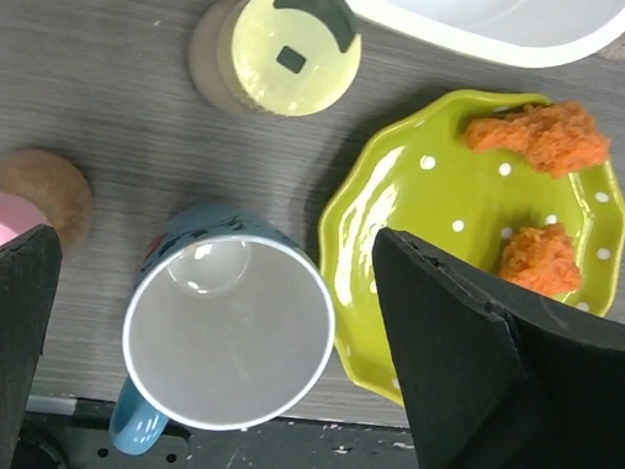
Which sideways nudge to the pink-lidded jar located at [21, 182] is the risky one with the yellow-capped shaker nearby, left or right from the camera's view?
right
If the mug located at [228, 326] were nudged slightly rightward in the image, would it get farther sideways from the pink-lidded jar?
yes
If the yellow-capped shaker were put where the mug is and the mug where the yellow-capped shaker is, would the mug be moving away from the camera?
no
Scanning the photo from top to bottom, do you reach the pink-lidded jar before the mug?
yes
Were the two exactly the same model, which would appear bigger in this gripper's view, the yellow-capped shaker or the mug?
the yellow-capped shaker
